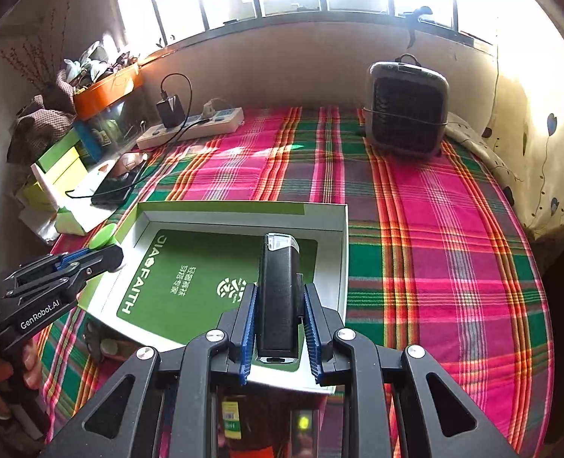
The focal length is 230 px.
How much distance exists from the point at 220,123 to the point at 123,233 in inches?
10.82

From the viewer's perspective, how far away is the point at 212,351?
69 mm

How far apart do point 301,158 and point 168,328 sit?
264mm

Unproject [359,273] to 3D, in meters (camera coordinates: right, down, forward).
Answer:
(0.067, 0.038, 0.189)

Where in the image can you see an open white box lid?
[339, 244]

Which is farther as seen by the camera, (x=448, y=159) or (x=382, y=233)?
(x=448, y=159)

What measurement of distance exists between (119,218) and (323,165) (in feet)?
1.01

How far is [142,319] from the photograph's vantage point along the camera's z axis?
7.04 inches

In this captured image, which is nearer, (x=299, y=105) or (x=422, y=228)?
(x=422, y=228)

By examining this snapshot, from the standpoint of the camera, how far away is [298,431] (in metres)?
0.11

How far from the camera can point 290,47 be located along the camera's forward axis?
14.97 inches

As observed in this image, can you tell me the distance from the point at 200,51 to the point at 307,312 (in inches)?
24.08

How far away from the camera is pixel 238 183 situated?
0.29 meters

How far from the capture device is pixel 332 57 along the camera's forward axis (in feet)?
1.22

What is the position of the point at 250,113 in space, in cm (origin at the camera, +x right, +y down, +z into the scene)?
(-6.8, -25.6, 46.5)

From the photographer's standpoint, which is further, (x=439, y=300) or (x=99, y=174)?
(x=99, y=174)

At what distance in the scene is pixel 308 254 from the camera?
0.20 metres

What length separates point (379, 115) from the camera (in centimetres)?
26.7
